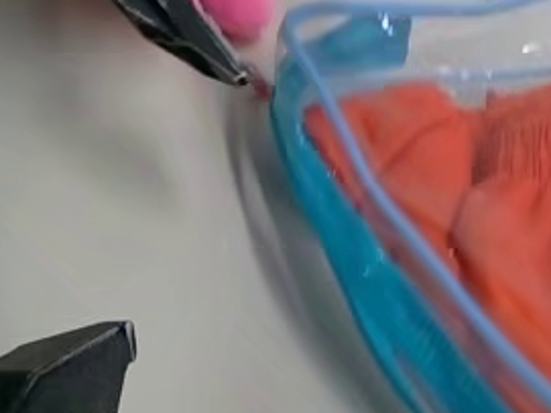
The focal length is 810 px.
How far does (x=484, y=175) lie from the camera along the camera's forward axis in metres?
0.278

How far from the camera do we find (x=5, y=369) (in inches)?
3.08

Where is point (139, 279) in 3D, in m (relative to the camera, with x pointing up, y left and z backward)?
(-0.023, 0.042, -0.252)

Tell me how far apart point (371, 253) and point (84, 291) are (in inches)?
3.42

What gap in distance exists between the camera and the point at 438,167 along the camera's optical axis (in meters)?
0.274

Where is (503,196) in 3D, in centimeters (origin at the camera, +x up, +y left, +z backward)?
(0.3, -7.7, -26.6)

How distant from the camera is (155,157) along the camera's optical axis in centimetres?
30.1

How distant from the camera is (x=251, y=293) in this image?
251 millimetres

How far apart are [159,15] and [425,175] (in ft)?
0.332

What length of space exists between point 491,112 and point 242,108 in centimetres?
9.9

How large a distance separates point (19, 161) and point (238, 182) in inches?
3.01

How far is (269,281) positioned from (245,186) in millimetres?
49

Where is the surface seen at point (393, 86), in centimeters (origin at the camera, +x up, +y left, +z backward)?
(4.5, -4.5, -31.0)

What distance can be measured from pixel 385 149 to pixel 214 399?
0.110 m

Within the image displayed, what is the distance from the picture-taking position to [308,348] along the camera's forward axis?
23.5 cm

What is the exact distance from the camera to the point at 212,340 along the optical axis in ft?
0.768

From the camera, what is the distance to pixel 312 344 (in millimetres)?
236

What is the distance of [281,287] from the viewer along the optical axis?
254mm
